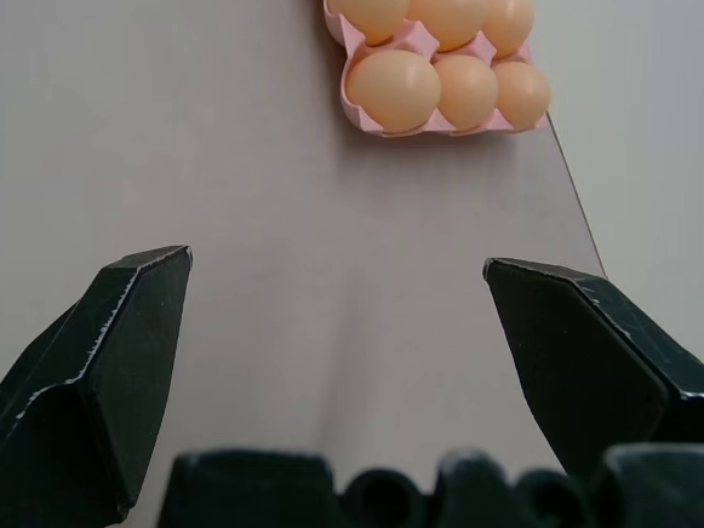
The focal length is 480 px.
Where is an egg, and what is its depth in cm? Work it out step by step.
Location: (393, 82)
Edge pixels: (363, 58), (430, 117)
Size in the image = √((430 − 363)² + (117 − 58)²) = 89 px
Actual size ≈ 4.3 cm
Depth = focal length × actual size ÷ size in the image = 480 × 4.3 ÷ 89 = 23.2 cm
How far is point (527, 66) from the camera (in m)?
0.268
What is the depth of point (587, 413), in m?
0.070
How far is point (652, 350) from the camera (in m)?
0.061
